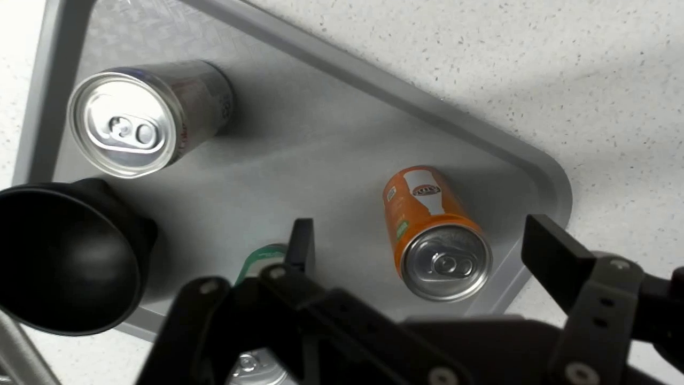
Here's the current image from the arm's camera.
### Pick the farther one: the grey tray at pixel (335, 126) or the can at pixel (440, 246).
The grey tray

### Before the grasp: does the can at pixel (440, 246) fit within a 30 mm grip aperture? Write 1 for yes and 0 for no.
0

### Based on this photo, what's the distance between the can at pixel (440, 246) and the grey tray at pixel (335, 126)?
13.0 cm

